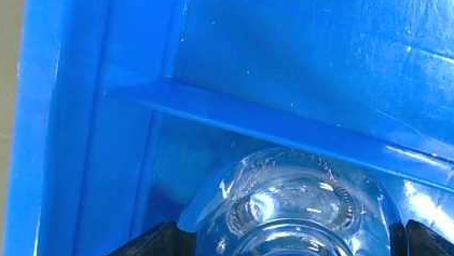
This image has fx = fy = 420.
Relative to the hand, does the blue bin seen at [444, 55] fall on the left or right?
right
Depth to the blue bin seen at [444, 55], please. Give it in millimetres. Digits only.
163
